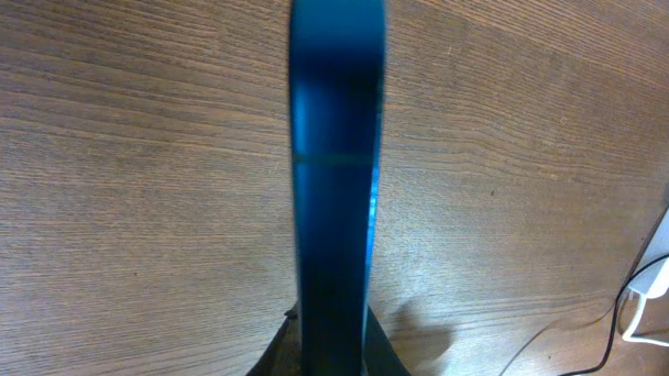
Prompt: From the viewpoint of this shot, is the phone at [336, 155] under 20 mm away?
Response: No

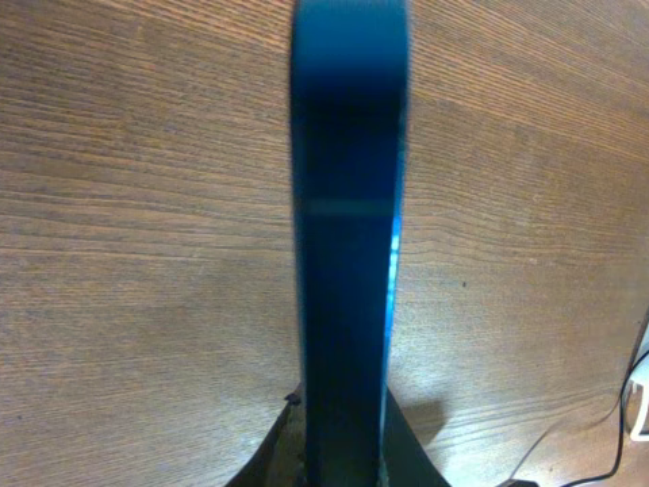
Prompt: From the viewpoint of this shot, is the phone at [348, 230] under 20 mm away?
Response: No

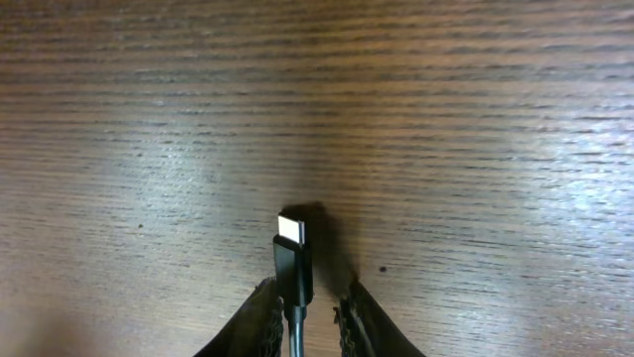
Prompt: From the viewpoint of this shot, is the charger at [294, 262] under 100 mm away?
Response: Yes

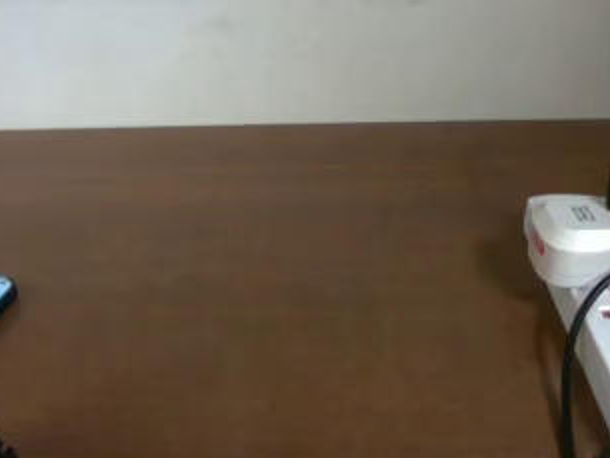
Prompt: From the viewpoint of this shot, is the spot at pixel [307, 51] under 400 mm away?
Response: No

